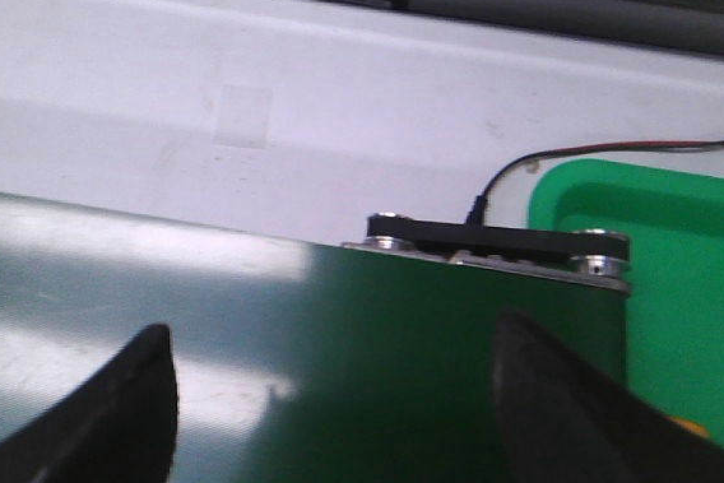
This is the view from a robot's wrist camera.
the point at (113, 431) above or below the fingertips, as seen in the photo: below
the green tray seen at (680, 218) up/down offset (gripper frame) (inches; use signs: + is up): -2.5
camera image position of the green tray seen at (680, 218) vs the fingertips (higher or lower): higher
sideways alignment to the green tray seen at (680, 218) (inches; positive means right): 7.4
